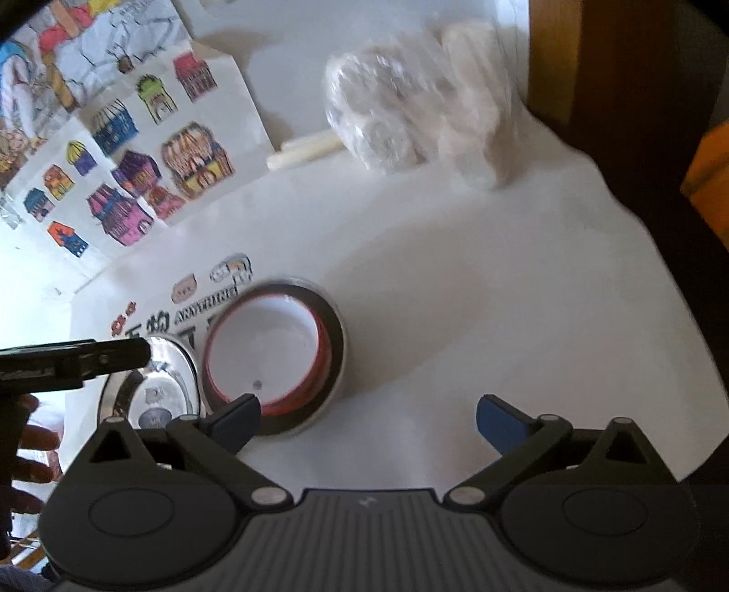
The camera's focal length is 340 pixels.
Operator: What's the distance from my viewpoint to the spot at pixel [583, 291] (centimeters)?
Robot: 25.3
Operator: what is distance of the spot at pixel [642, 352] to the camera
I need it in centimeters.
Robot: 21.6
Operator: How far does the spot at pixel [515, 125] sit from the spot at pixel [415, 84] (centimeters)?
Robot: 11.1
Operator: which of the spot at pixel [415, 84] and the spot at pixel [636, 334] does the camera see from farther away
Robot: spot at pixel [415, 84]
